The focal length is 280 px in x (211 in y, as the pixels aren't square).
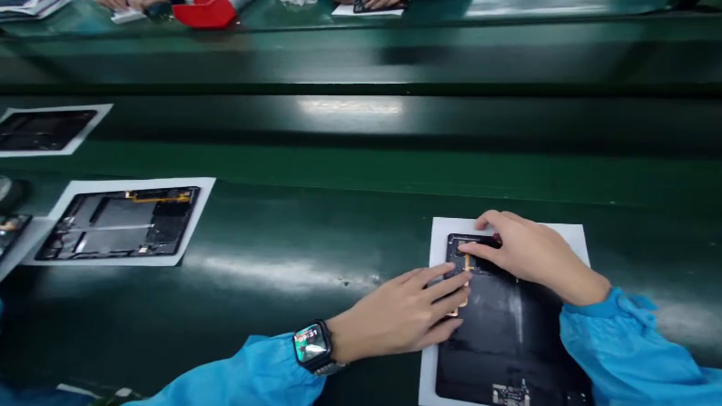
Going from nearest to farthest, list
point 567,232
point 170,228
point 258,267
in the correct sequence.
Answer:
point 567,232 < point 258,267 < point 170,228

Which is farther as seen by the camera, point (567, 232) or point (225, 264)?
point (225, 264)

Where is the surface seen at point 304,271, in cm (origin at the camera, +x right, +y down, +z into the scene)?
(-7.6, 12.6, 40.1)

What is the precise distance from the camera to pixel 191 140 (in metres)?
0.584

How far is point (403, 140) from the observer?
1.679 ft

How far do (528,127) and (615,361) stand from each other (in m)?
0.492

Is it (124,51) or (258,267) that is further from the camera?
(124,51)

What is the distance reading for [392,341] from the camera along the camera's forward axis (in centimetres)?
28.0

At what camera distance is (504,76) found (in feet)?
2.034

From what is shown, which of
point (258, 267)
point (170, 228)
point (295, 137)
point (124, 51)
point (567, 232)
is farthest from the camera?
point (124, 51)

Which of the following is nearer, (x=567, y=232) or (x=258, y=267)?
(x=567, y=232)

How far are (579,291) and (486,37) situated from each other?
0.734m

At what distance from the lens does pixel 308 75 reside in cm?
76.1

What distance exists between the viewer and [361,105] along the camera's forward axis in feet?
1.843

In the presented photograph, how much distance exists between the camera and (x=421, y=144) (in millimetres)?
505

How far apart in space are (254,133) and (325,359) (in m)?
0.507

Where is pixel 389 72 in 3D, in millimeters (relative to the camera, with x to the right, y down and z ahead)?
(72, -424, 681)

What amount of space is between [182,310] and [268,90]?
2.414 feet

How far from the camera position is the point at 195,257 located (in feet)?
1.475

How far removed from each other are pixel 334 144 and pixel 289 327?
0.388 m

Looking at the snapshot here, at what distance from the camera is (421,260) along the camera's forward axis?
0.374 m

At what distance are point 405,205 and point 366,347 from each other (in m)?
0.240

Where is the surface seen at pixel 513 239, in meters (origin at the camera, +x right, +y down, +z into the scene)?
(0.170, 0.054, 0.296)
